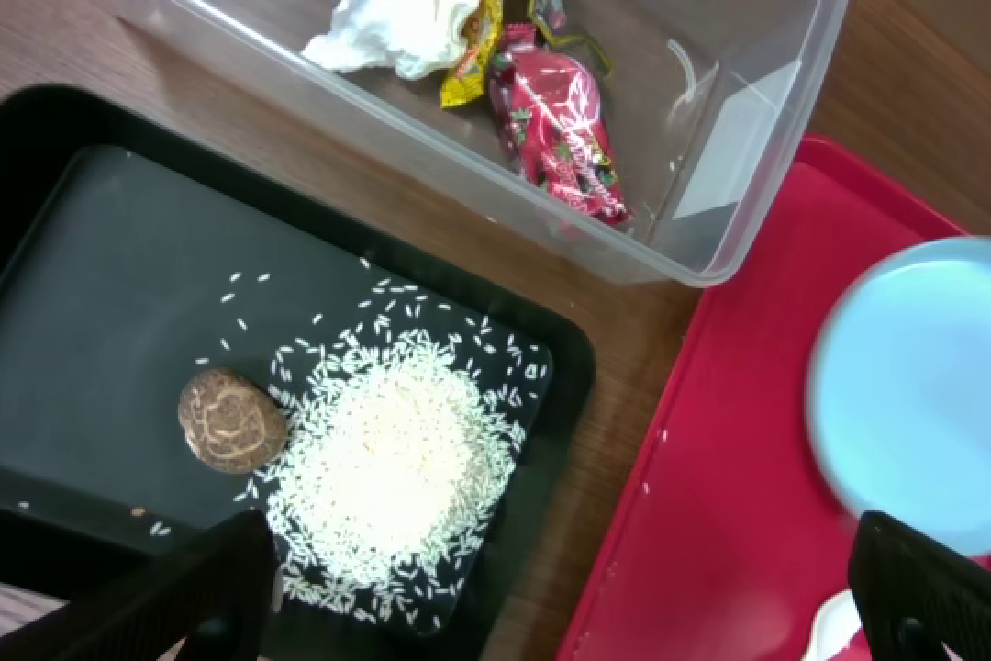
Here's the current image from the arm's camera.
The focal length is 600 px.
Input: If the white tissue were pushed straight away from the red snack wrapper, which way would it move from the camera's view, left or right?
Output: left
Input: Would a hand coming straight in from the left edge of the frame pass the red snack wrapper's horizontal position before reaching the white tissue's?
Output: no
